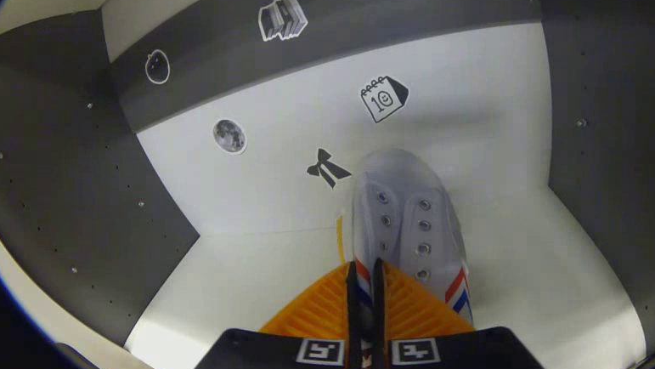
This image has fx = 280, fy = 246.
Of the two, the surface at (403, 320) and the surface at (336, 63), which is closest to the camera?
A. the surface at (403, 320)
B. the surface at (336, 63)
A. the surface at (403, 320)

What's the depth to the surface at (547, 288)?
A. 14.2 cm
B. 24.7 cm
A. 14.2 cm

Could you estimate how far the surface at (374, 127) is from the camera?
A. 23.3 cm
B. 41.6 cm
A. 23.3 cm

